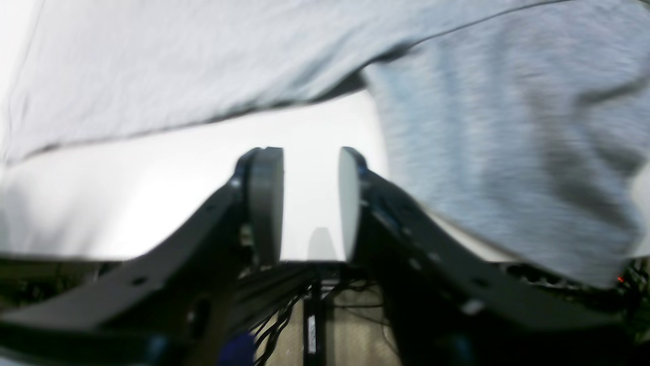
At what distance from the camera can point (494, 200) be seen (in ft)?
0.516

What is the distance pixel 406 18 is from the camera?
18.8 centimetres

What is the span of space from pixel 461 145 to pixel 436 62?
56 millimetres

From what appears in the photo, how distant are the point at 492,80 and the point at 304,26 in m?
0.134

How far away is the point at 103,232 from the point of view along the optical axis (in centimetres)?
22.3

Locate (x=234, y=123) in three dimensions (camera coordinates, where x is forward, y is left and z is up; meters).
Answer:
(0.211, 0.069, 0.045)

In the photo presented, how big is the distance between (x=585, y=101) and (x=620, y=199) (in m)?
0.057

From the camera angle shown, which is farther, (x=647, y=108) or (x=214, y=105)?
(x=214, y=105)

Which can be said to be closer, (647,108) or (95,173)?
(647,108)

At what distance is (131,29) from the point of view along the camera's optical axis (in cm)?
24.8

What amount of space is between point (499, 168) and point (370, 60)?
0.352 feet

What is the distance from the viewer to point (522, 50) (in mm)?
166

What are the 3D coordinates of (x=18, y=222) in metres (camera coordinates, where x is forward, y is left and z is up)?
(0.246, 0.277, -0.035)

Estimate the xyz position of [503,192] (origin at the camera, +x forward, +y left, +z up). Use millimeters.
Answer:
(157, -101, -5)

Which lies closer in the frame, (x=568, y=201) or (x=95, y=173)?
(x=568, y=201)

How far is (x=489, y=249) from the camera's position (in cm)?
15.6

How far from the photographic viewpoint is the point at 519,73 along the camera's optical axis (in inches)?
6.49

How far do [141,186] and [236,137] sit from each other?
90 mm

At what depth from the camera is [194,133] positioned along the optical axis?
0.219 metres

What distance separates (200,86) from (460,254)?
224 mm

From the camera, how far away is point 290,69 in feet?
0.666
